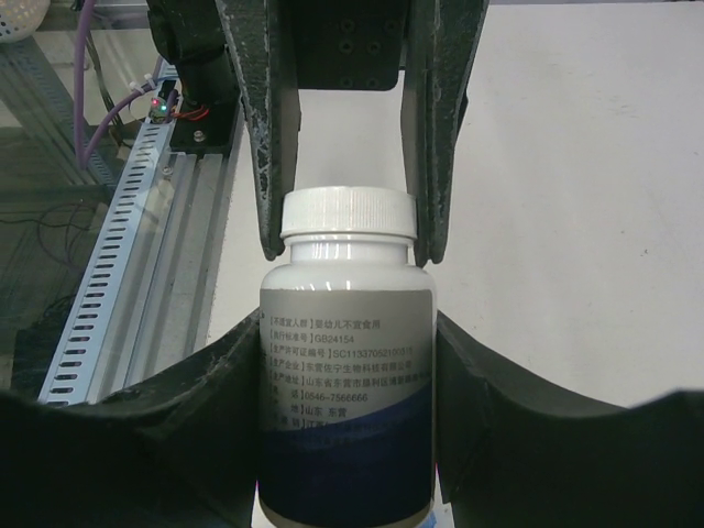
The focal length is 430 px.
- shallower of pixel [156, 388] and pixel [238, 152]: pixel [156, 388]
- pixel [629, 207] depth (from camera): 0.441 meters
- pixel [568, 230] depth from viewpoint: 0.424 meters
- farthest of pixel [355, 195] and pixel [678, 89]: pixel [678, 89]
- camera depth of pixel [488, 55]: 0.596 meters
